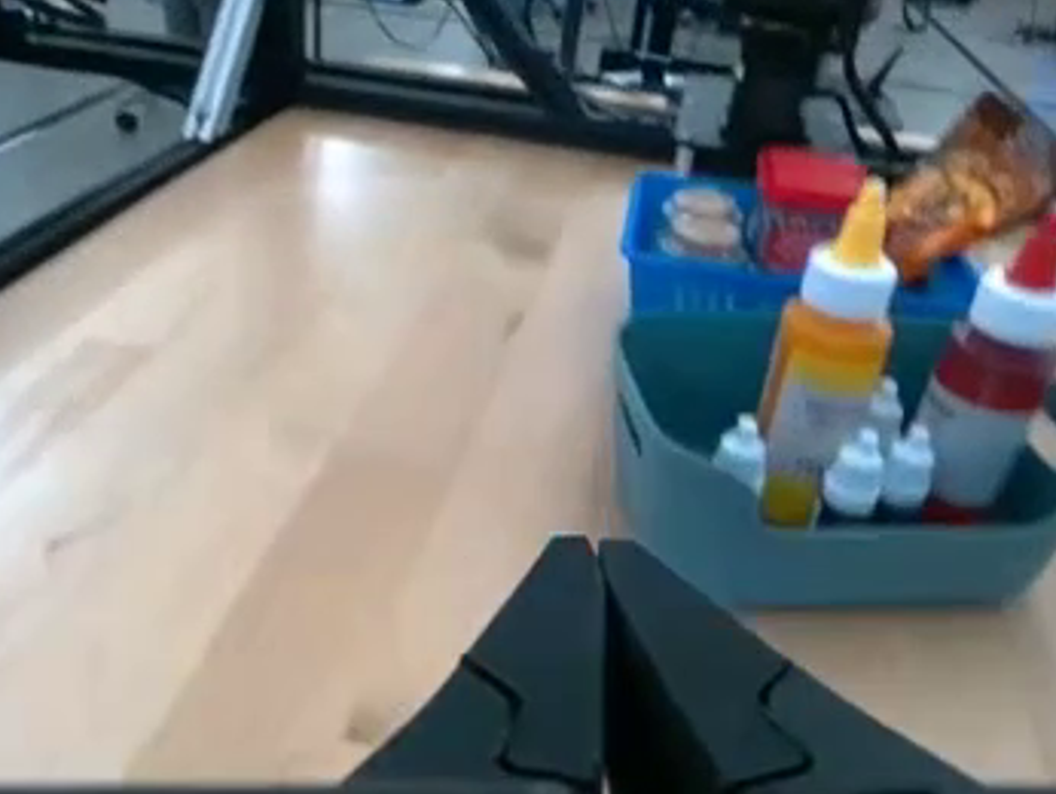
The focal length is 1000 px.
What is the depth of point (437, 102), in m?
0.724
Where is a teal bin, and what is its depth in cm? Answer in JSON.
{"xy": [691, 358], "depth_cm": 36.7}
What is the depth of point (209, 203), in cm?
56.6
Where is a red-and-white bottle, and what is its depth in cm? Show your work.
Pixel: (990, 386)
Edges: (951, 347), (1049, 389)
Apparent span = √((1049 - 951)² + (389 - 347)²) = 107 px
Actual span ≈ 3.2 cm
Distance = focal length · actual span / apparent span = 1000 · 3.2 / 107 = 29.9 cm
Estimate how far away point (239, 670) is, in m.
0.277
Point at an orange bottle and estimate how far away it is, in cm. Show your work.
Pixel: (834, 331)
Edges: (775, 338), (884, 368)
Apparent span = √((884 - 775)² + (368 - 338)²) = 113 px
Actual span ≈ 3.5 cm
Distance = focal length · actual span / apparent span = 1000 · 3.5 / 113 = 31.0 cm
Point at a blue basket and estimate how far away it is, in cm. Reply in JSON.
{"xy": [679, 285], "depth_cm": 41.1}
